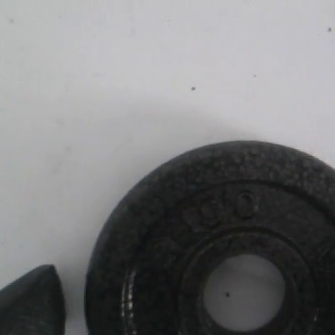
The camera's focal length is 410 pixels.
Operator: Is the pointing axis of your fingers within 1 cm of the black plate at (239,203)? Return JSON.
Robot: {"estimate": false}
